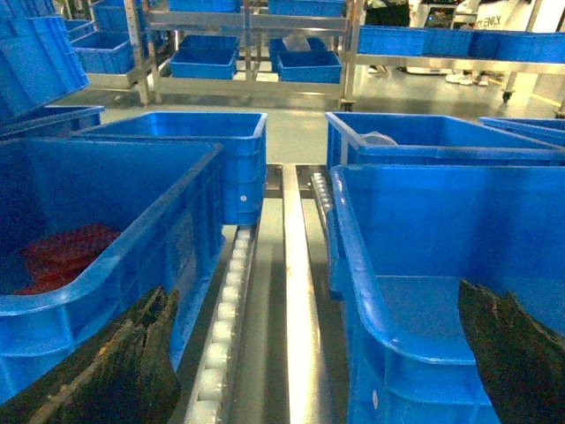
From the wrist cam's viewpoint, getting the tool on the roller track at x=225, y=309 means going down.
To be level with the roller track at x=225, y=309, the gripper must still advance 0.248 m.
To bring the tool in line with the roller track at x=225, y=309, nudge it left.
